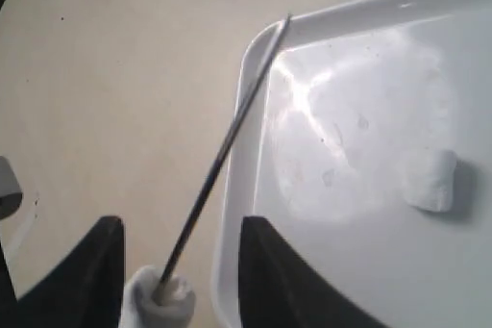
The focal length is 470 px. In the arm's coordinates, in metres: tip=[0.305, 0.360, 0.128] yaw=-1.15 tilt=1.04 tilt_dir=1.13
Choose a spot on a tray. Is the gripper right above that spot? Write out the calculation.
Tray: at (377, 77)
Spot straight below the gripper: (416, 278)
Gap right in the image ~ -0.007 m
Gap up in the image ~ 0.103 m
Image right, in the arm's axes = (cos(yaw), sin(yaw)) = (cos(-1.15), sin(-1.15)) = (0.408, -0.913)
Image up, in the arm's axes = (-sin(yaw), cos(yaw)) = (0.913, 0.408)
Move = gap right * image right + gap up * image up = -0.007 * (0.408, -0.913) + 0.103 * (0.913, 0.408) = (0.091, 0.048) m
Goal = tip + move = (0.305, 0.360) + (0.091, 0.048) = (0.396, 0.408) m
Distance to move = sqrt(0.091**2 + 0.048**2) = 0.103 m
Lined up (within 0.02 m)? 0.103 >= 0.02, so no
